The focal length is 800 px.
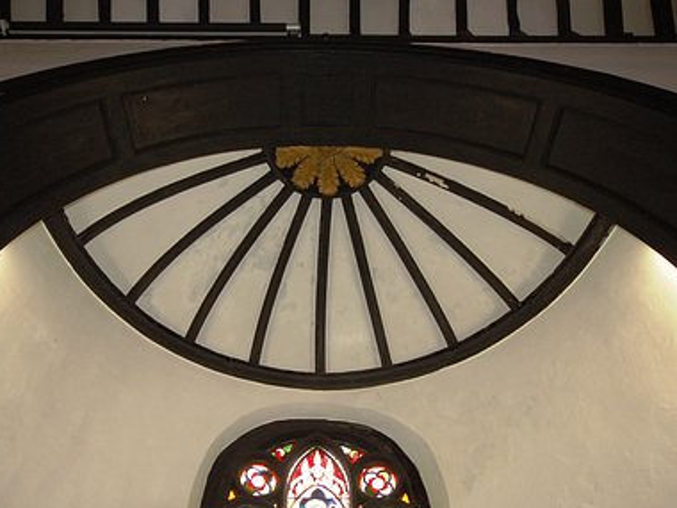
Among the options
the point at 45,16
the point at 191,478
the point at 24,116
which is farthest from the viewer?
the point at 191,478

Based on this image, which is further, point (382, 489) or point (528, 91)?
point (382, 489)

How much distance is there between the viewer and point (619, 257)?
20.8 ft

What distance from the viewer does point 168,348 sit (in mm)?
7323

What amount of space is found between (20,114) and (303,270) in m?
3.93

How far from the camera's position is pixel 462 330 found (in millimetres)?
7582

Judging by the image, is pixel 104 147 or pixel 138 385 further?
pixel 138 385

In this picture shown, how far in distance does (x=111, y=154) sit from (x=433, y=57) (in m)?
1.99

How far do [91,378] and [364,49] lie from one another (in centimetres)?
361

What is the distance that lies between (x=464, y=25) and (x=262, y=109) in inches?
64.1

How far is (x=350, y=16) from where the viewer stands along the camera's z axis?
224 inches

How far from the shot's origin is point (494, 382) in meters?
7.14

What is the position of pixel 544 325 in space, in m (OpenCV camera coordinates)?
(1.81, 0.63, 7.02)

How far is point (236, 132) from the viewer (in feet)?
16.5

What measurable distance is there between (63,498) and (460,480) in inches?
127

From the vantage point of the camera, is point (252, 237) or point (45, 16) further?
point (252, 237)

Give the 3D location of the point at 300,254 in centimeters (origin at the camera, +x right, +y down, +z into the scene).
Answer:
(-37, 0, 775)

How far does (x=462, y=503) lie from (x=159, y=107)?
13.4ft

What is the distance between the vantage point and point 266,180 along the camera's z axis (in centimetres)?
734

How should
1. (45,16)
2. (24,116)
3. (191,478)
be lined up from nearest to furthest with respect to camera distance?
(24,116) < (45,16) < (191,478)

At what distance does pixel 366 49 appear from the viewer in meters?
4.84

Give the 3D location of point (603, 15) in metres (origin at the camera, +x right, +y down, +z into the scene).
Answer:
(1.86, -1.68, 5.68)

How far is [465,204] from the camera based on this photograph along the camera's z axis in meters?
7.38
